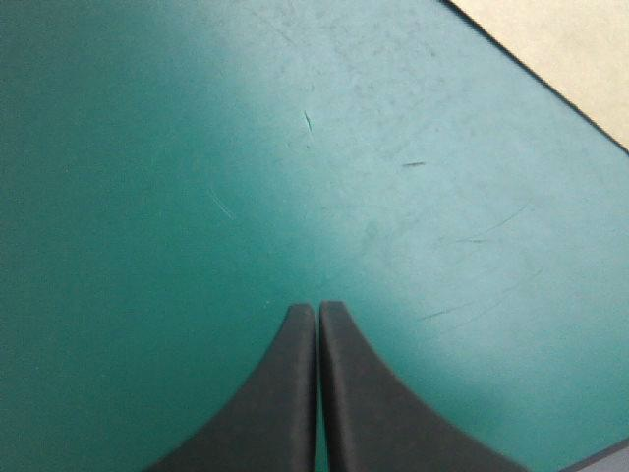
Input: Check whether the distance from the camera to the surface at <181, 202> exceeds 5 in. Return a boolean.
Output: True
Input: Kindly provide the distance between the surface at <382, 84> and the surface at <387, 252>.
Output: 3.0 in
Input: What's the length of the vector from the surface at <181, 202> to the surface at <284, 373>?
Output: 5.9 in
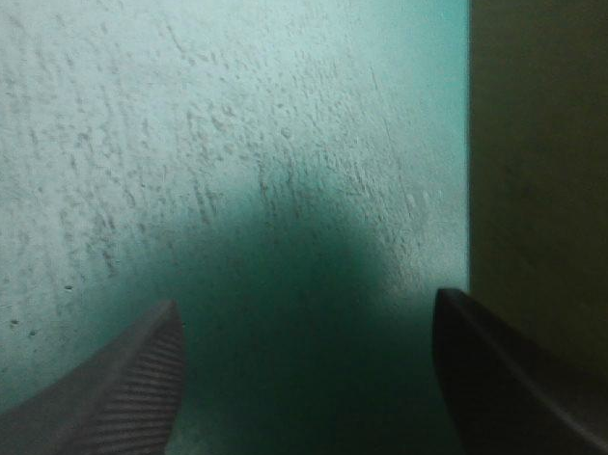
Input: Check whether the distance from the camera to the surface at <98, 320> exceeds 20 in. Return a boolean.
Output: False
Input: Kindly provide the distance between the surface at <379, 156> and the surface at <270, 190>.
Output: 4.8 in
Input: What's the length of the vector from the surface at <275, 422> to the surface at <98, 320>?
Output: 5.1 in
